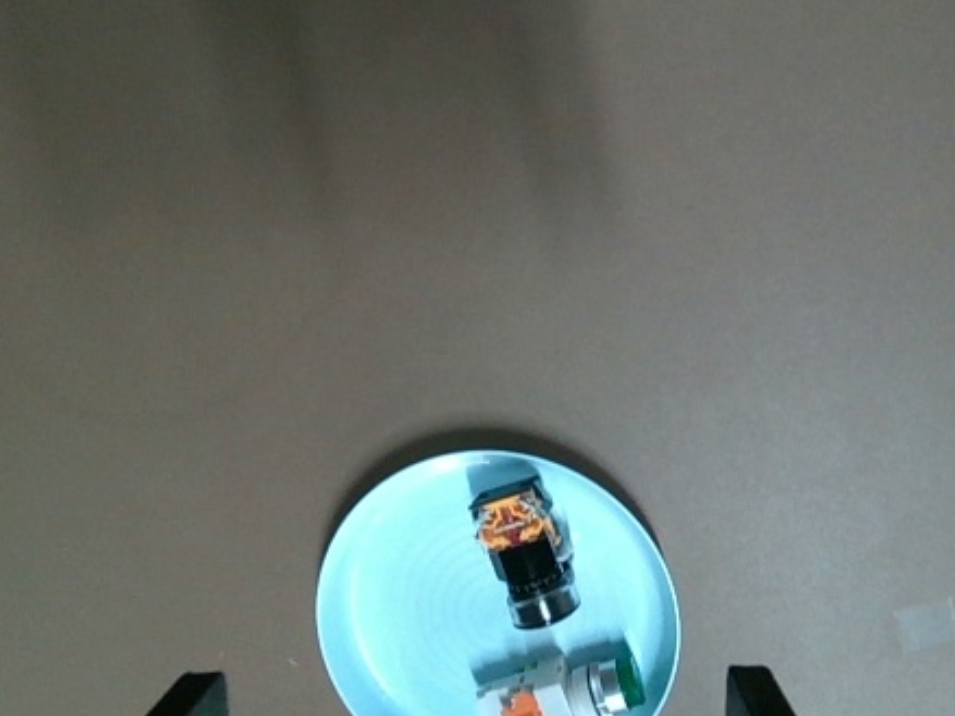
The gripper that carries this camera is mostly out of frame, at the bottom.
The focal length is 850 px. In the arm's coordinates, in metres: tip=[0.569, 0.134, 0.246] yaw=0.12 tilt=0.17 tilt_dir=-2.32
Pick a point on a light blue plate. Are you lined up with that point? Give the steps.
Light blue plate: pixel (414, 630)
Going straight down, the gripper lands at: (580, 395)
Error right in the image ≈ -0.089 m
Error up in the image ≈ -0.125 m
Image right, in the arm's axes = (cos(yaw), sin(yaw)) = (cos(0.12), sin(0.12)) = (0.993, 0.120)
Image up, in the arm's axes = (-sin(yaw), cos(yaw)) = (-0.120, 0.993)
Move = error right · image right + error up · image up = -0.089 · (0.993, 0.120) + (-0.125) · (-0.120, 0.993) = (-0.073, -0.135) m
New position = tip + move = (0.569, 0.134) + (-0.073, -0.135) = (0.496, -0.001) m
Length of the move = √((-0.073)² + (-0.135)²) = 0.153 m
Lined up (within 0.02 m)? 0.153 ≥ 0.02, so no
